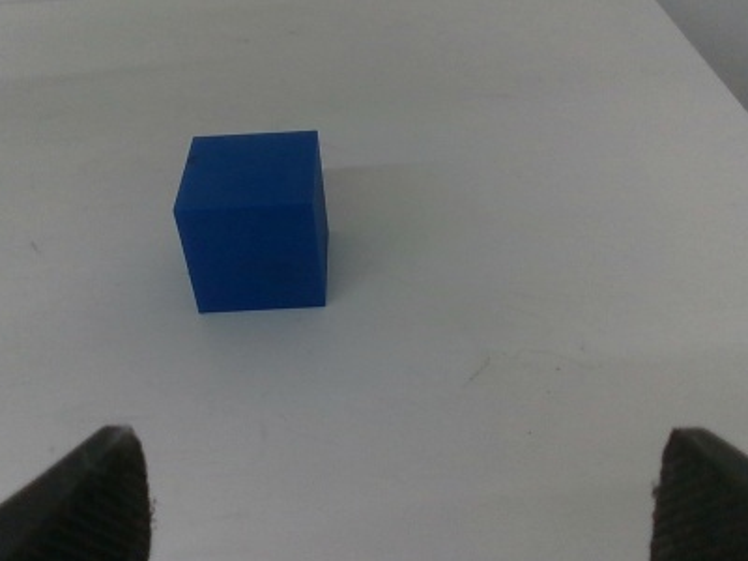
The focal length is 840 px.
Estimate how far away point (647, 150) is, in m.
0.405
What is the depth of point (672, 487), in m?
0.112
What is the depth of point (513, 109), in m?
0.444
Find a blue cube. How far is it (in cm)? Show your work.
Pixel: (249, 212)
Edge pixels: (245, 136), (256, 309)
Apparent size = sqrt((256 - 245)^2 + (309 - 136)^2) = 173 px
Actual size ≈ 6.8 cm
Depth = focal length * actual size / apparent size = 840 * 6.8 / 173 = 33.0 cm
